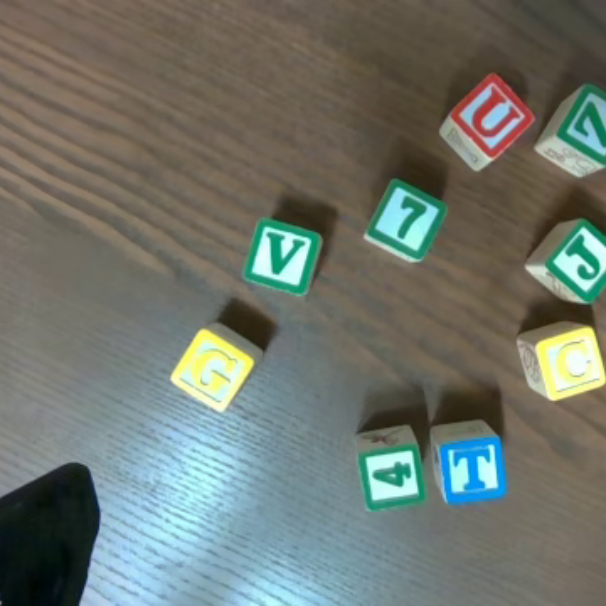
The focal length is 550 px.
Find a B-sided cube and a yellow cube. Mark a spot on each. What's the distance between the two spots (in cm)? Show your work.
B-sided cube: pixel (576, 261), depth ≈ 25.9 cm
Yellow cube: pixel (219, 359), depth ≈ 25.6 cm
Offset across the image ≈ 17.5 cm
Depth offset = 25.9 - 25.6 = 0.3 cm
Total distance = sqrt(offset across the image^2 + depth offset^2) = sqrt(17.5^2 + 0.3^2) = 17.5 cm
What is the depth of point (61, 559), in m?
0.087
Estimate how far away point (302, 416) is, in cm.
29.0
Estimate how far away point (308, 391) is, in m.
0.290
